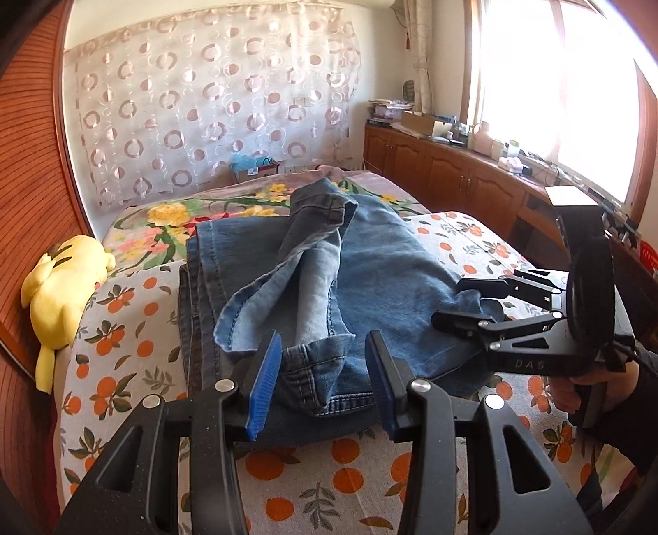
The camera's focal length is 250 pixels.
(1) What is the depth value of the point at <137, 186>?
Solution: around 1390 mm
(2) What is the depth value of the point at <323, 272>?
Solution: around 179 mm
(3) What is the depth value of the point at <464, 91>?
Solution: around 1260 mm
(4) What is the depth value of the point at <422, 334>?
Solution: around 183 mm
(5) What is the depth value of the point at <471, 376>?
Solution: around 165 mm
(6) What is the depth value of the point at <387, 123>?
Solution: around 1693 mm
